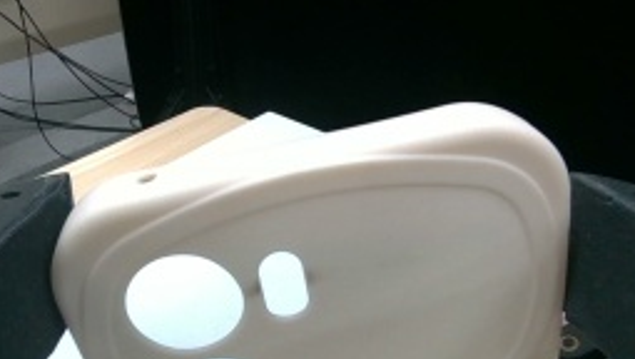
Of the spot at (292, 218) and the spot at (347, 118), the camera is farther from the spot at (347, 118).
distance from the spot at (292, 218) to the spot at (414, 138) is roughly 2.2 centimetres
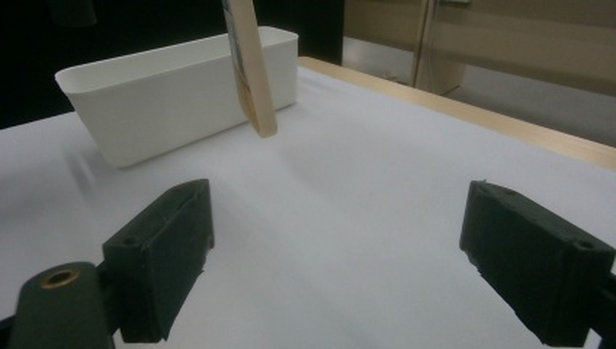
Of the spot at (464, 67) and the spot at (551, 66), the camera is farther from the spot at (464, 67).
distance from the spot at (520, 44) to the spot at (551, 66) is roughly 15.5 centimetres
